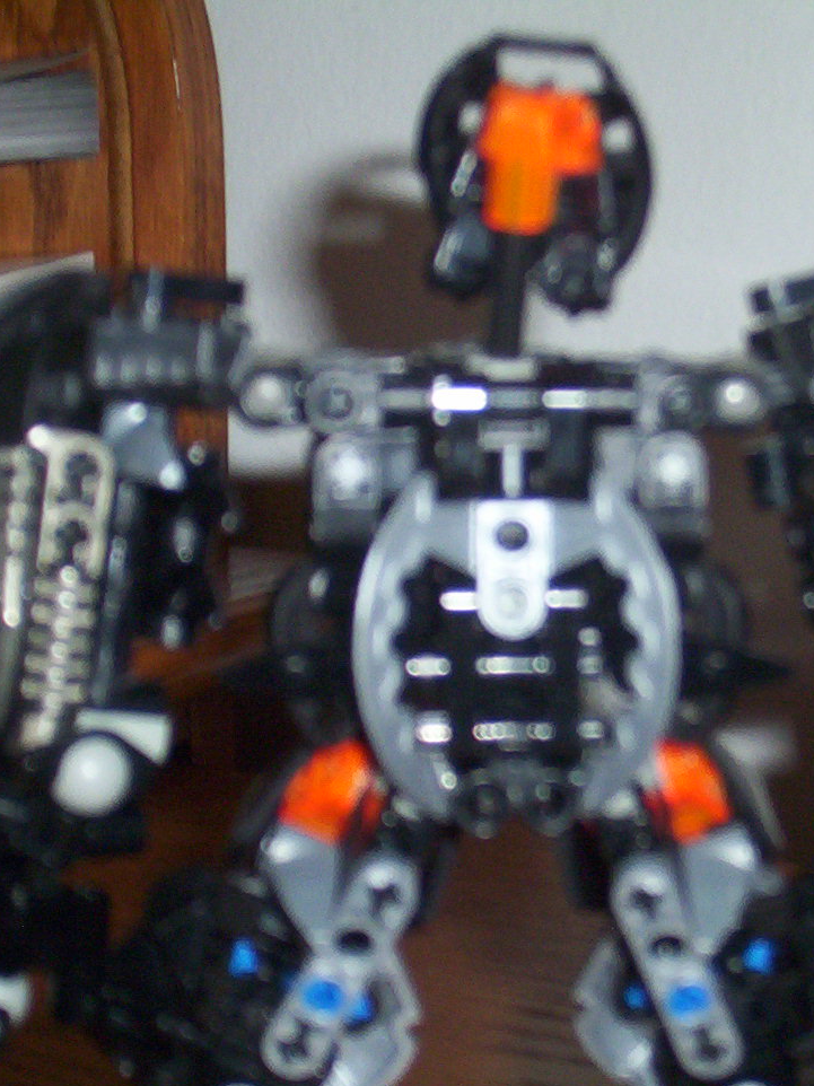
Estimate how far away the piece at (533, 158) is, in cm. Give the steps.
Endpoints: (538, 87), (538, 235)
Physical span ≈ 1.9 cm
Apparent span = 235 - 87 = 148 px
Focal length ≈ 4320 px
Depth = focal length · physical span / apparent span = 4320 · 1.9 / 148 = 55.5 cm
